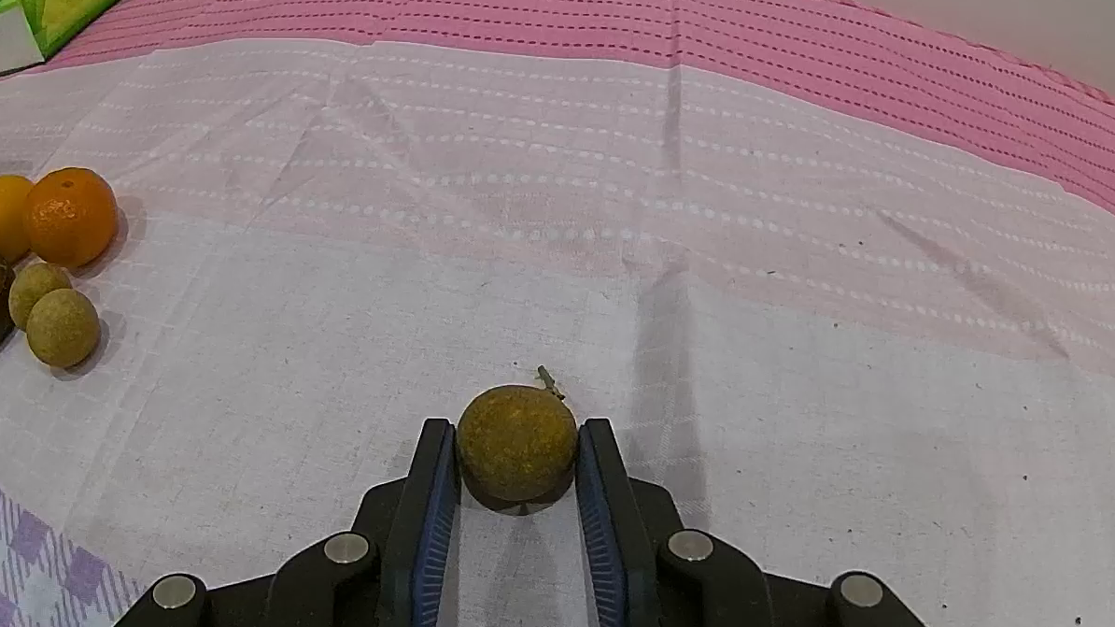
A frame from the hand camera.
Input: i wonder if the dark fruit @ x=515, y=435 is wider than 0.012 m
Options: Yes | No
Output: Yes
